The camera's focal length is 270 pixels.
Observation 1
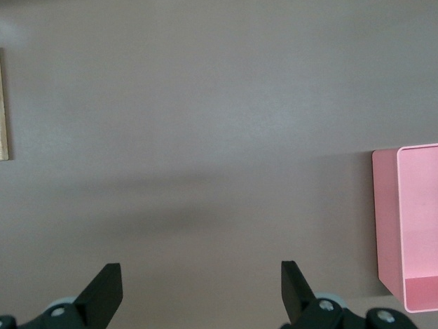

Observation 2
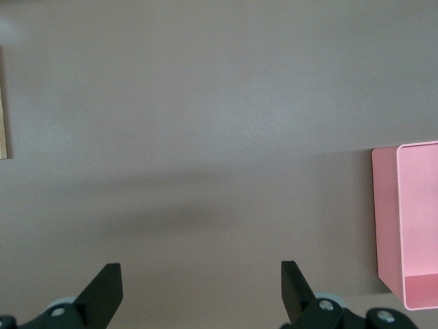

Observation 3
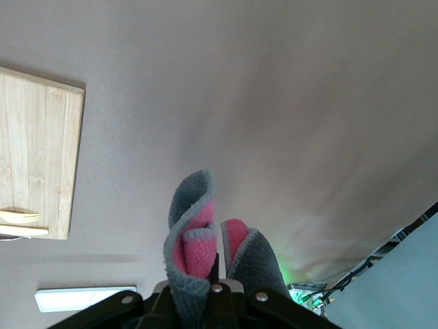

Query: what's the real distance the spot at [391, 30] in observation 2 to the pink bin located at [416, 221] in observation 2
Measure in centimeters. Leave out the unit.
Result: 41.8
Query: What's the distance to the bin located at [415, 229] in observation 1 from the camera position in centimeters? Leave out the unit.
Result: 59.5
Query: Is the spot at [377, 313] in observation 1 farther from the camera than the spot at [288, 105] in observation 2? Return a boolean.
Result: False
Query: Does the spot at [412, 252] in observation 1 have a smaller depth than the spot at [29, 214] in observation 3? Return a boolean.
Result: False
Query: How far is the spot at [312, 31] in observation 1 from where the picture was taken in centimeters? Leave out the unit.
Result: 56.9
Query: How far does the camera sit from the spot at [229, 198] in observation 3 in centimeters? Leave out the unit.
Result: 53.9
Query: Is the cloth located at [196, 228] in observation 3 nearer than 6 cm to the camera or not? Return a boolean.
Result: False
